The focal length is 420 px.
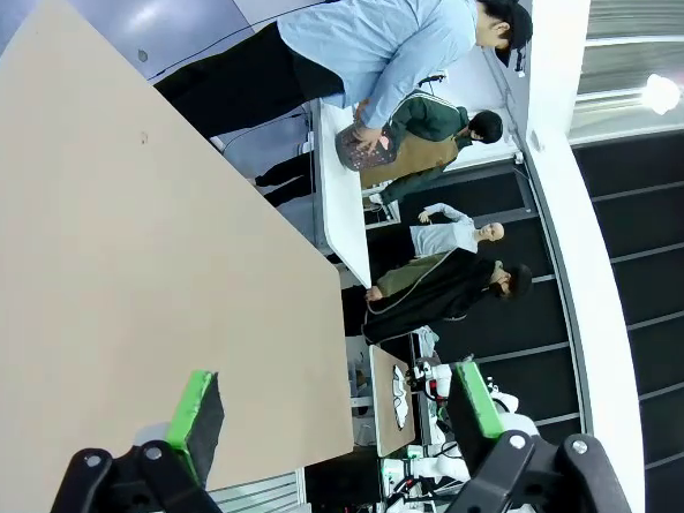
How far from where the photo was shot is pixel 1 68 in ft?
0.994

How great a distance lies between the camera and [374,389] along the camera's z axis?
6.835ft

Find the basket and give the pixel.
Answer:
[361,146]

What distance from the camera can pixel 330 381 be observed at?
3.666 feet

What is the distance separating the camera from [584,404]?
4.008 m

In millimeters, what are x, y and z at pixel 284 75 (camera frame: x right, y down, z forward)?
(-175, -553, 1189)

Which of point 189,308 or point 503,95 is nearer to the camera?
point 189,308

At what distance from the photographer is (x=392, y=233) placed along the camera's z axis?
3.526 metres

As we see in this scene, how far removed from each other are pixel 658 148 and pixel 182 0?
5.781 meters

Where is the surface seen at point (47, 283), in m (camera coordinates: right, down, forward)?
(-0.302, 0.027, 0.355)

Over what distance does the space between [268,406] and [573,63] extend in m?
4.451

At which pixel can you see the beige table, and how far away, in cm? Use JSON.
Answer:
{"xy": [107, 265], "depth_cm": 44.7}

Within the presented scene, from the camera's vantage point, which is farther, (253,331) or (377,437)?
(377,437)

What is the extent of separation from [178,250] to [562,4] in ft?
12.746

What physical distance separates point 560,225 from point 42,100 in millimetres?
5292

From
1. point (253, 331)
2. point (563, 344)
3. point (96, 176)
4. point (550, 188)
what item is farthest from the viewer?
point (550, 188)

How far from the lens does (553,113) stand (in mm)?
4467

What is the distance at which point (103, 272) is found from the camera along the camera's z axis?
17.22 inches

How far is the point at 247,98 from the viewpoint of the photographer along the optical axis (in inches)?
48.05
